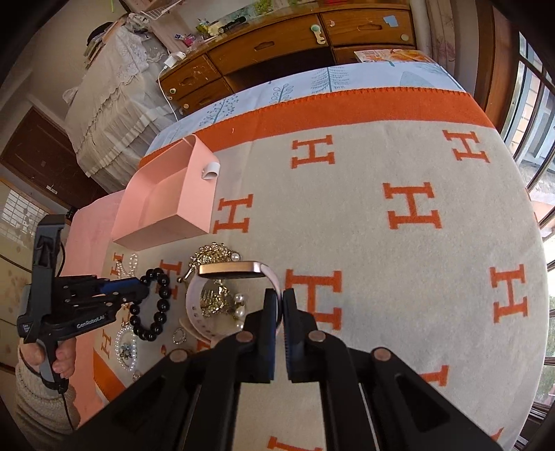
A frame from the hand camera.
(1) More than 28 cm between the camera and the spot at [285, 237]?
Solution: no
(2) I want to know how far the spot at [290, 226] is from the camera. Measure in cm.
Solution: 18.7
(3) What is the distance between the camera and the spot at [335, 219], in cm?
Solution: 17.2
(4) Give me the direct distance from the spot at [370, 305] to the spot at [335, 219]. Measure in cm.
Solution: 7.5
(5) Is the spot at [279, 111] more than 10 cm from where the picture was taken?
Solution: yes
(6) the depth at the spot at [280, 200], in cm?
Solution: 20.1
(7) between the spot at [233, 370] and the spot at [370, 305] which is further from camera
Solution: spot at [370, 305]
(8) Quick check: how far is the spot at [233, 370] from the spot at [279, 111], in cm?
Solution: 29.8
